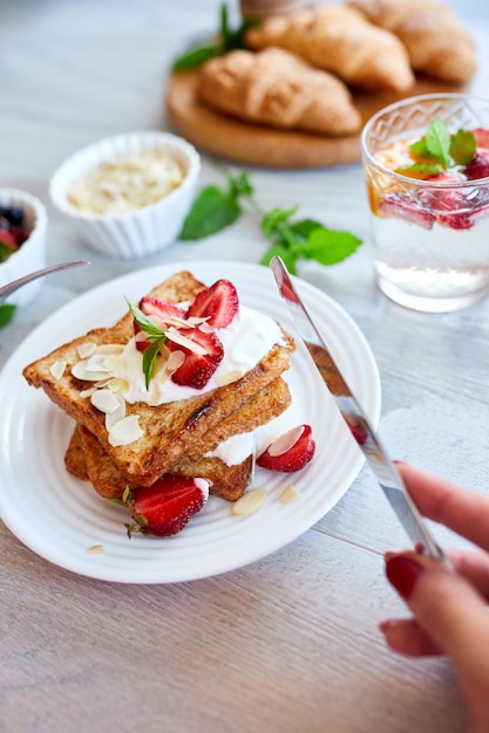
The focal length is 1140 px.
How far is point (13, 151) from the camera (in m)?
0.845
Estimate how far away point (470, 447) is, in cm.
56.5
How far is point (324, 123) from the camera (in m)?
0.750
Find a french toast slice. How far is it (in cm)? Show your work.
Position in the image: (162, 418)
Opposite edges: (33, 385), (286, 367)
Apparent span = √((286 − 33)² + (385 − 367)²) = 254 px
Real span ≈ 12.2 cm
Depth = focal length × real span / apparent span = 1140 × 12.2 / 254 = 54.8 cm
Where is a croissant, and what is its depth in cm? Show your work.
Position in the image: (278, 93)
Opposite edges: (199, 72), (359, 114)
Apparent span = √((359 − 199)² + (114 − 72)²) = 165 px
Real span ≈ 11.1 cm
Depth = focal length × real span / apparent span = 1140 × 11.1 / 165 = 76.7 cm
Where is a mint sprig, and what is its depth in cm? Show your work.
Position in the image: (271, 225)
Opposite edges: (194, 201), (353, 251)
Apparent span = √((353 − 194)² + (251 − 201)²) = 167 px
Real span ≈ 10.4 cm
Depth = focal length × real span / apparent span = 1140 × 10.4 / 167 = 71.0 cm
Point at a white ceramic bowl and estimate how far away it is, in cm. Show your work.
Position in the image: (138, 220)
Opposite edges: (65, 213), (198, 175)
Apparent span = √((198 − 65)² + (213 − 175)²) = 138 px
Real span ≈ 8.6 cm
Depth = focal length × real span / apparent span = 1140 × 8.6 / 138 = 71.0 cm
